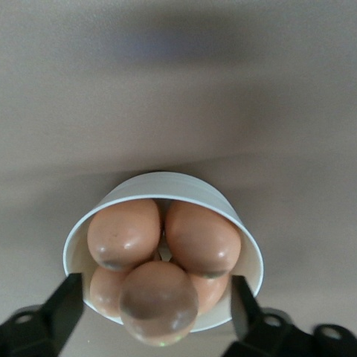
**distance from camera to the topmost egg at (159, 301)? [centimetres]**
14.4 cm.

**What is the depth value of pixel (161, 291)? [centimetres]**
14.6 cm.

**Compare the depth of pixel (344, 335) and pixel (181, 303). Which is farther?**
Pixel (181, 303).

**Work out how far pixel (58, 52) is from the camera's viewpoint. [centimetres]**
15.5 cm.

